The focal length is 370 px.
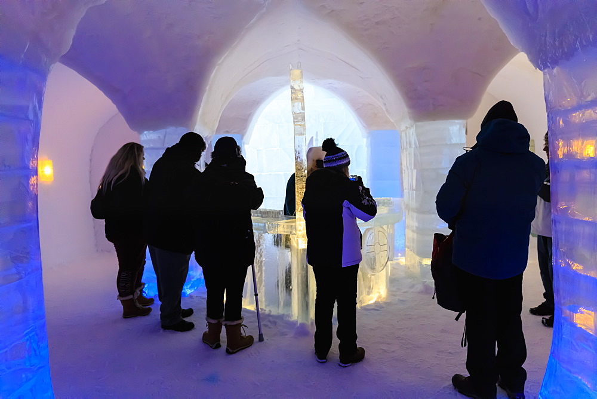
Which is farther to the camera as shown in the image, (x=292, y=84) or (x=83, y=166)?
(x=83, y=166)

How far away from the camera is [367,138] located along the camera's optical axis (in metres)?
9.23

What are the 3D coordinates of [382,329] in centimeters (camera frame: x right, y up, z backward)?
(71, -110, -311)

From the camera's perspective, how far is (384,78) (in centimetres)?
437

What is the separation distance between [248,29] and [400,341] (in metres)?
3.30

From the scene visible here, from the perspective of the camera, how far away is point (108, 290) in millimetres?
4453

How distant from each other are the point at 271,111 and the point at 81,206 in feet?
18.3

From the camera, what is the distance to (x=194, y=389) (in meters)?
2.28

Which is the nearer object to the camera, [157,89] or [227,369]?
[227,369]

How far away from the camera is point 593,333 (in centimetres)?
162

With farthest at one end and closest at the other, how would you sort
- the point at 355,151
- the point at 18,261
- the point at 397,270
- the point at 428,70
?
the point at 355,151
the point at 397,270
the point at 428,70
the point at 18,261

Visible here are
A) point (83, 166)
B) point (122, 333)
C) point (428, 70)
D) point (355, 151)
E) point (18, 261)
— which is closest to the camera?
point (18, 261)

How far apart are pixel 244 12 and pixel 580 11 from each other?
2897 mm

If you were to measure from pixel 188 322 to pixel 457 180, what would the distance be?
2476 millimetres

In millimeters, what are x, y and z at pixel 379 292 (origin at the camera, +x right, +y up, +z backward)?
(852, -977, -3846)

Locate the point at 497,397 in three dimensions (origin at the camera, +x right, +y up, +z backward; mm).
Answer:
(1119, -1112, -2066)

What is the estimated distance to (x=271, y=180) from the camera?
1043 centimetres

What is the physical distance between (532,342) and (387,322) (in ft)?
3.57

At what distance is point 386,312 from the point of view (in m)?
3.50

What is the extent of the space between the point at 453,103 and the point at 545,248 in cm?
173

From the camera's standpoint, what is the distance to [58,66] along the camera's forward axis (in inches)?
196

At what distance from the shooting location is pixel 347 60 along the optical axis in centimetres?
517

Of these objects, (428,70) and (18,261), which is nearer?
(18,261)
